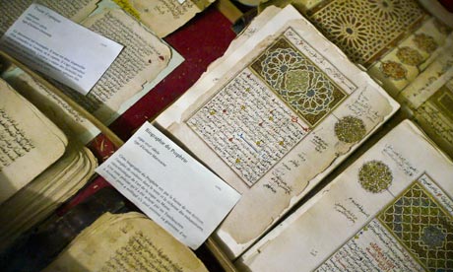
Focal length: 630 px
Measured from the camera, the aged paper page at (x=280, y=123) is 662mm away.
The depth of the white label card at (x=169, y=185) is 649mm.
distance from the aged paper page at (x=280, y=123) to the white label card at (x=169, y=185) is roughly 132mm
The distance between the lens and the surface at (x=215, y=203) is 643mm.
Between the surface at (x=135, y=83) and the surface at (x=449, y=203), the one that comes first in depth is the surface at (x=449, y=203).
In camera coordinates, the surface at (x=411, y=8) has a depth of 718mm.
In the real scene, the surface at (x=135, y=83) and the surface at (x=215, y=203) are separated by 177mm, point to point.
